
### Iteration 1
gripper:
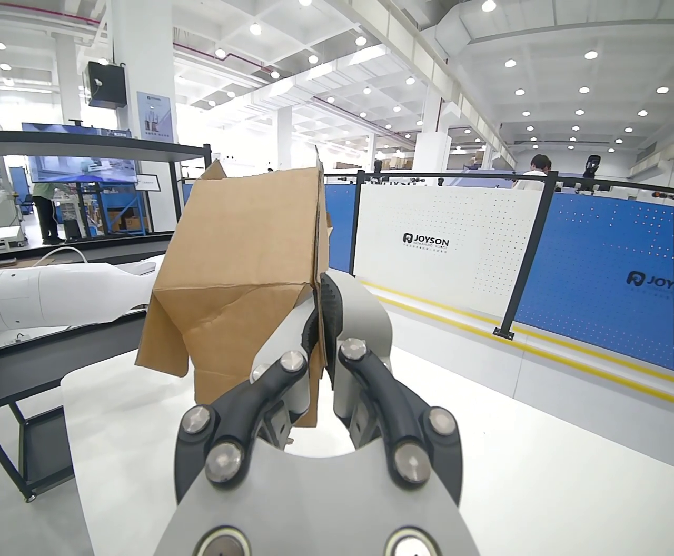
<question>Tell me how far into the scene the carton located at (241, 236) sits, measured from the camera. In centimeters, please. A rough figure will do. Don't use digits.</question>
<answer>fourteen centimetres</answer>
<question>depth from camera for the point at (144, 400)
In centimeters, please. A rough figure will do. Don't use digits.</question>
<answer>forty-four centimetres</answer>
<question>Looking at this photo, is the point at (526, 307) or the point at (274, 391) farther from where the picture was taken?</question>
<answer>the point at (526, 307)</answer>

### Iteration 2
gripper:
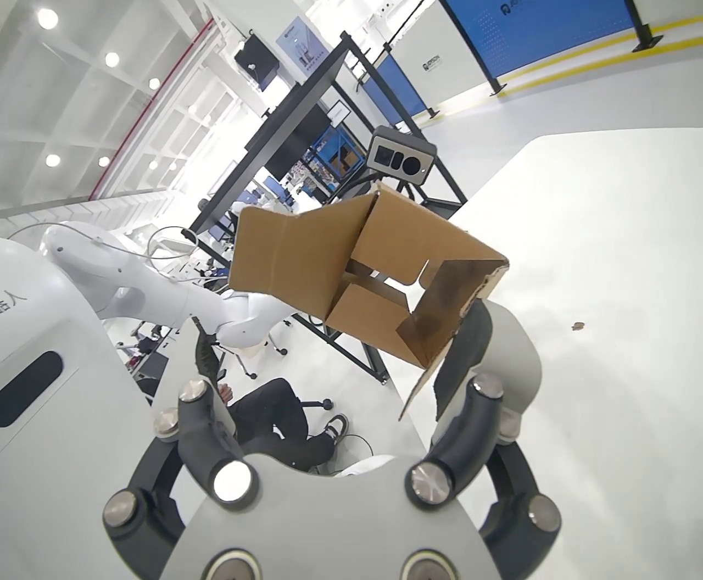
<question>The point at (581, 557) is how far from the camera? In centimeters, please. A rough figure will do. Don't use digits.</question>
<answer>twenty centimetres</answer>
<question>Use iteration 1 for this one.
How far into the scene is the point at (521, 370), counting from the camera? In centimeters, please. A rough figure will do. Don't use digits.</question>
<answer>one hundred forty-five centimetres</answer>
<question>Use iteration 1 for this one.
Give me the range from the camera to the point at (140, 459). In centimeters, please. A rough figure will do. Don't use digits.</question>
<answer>thirty-four centimetres</answer>
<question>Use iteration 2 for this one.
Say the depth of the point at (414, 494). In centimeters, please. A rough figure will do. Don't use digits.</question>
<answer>five centimetres</answer>
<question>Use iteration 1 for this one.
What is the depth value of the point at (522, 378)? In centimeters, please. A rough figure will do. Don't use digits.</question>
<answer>one hundred forty-five centimetres</answer>
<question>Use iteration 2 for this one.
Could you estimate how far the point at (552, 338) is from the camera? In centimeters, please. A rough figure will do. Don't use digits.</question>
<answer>thirty-two centimetres</answer>
